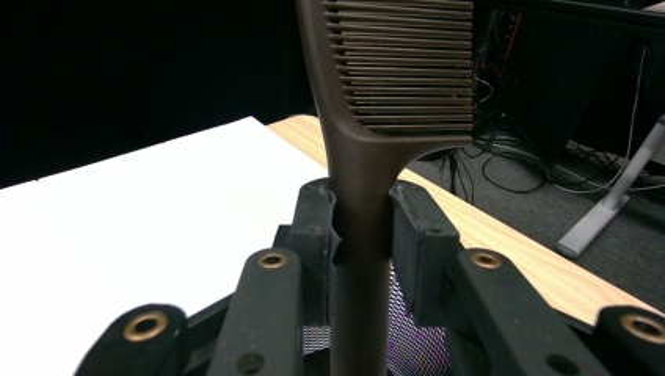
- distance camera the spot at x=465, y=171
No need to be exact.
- Around 1555 mm
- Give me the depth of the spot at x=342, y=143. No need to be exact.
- Around 92 mm
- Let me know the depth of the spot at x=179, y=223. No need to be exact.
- Around 303 mm
